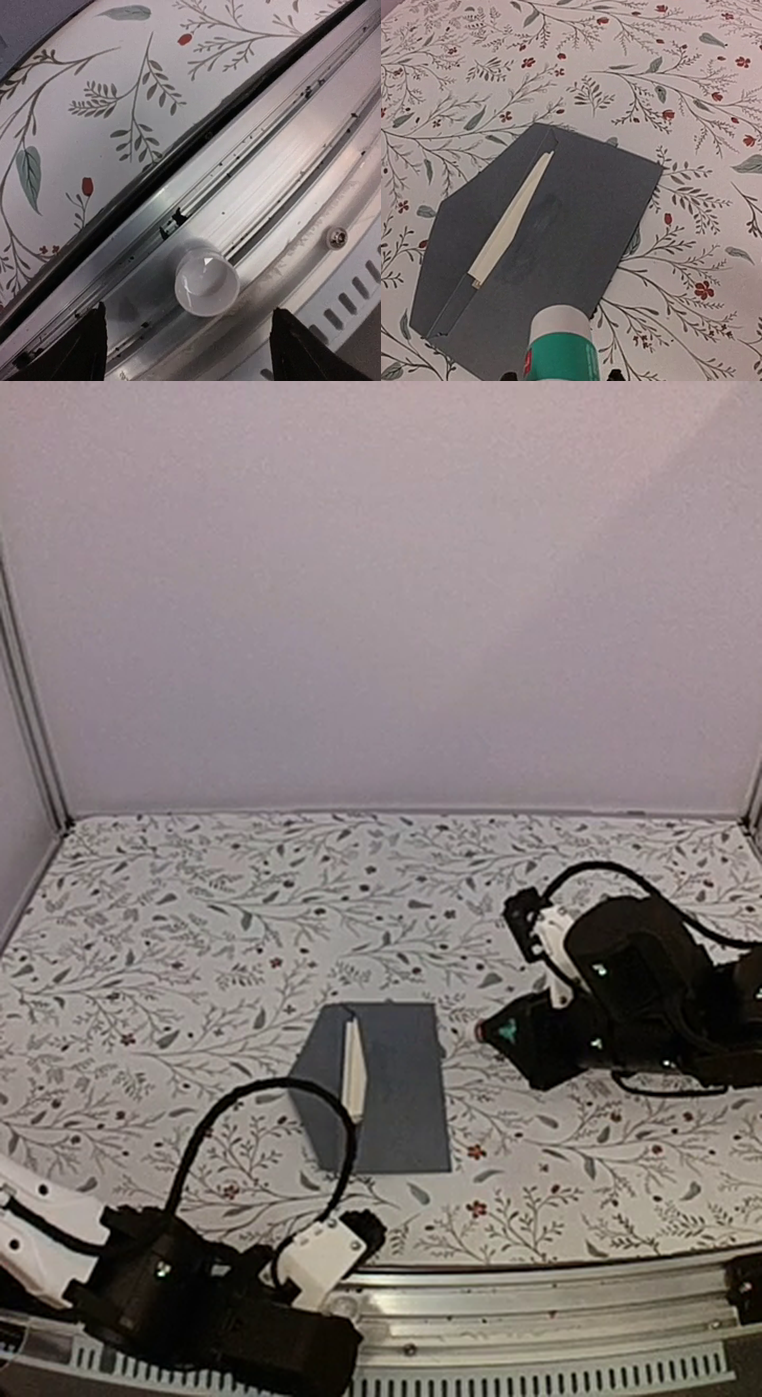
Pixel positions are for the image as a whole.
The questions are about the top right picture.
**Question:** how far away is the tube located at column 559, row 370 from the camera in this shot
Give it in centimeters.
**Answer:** 8.7 cm

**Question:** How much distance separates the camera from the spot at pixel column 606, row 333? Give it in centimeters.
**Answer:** 24.3 cm

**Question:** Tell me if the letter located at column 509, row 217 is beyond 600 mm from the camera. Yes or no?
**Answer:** no

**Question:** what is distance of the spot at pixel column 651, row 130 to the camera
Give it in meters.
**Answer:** 0.312 m

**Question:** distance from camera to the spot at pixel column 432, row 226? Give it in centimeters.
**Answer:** 30.2 cm

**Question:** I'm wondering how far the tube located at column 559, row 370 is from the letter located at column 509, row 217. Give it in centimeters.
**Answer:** 20.9 cm

